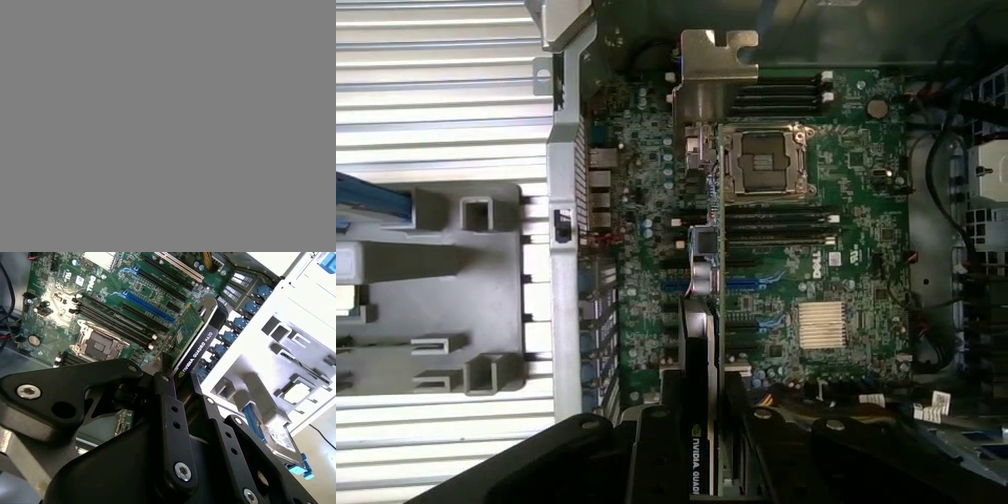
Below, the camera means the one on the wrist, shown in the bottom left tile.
What's the depth to the gpu seen at column 194, row 341?
[A] 131 millimeters
[B] 76 millimeters
[C] 227 millimeters
[A] 131 millimeters
What is the distance between the camera and point column 270, row 376?
[A] 720 millimeters
[B] 167 millimeters
[C] 272 millimeters
[D] 443 millimeters
[D] 443 millimeters
From the camera, how far is point column 262, row 456?
[A] 48 millimeters
[B] 93 millimeters
[B] 93 millimeters
What's the distance to point column 183, row 453 from the camera position?
[A] 69 millimeters
[B] 32 millimeters
[C] 151 millimeters
[A] 69 millimeters
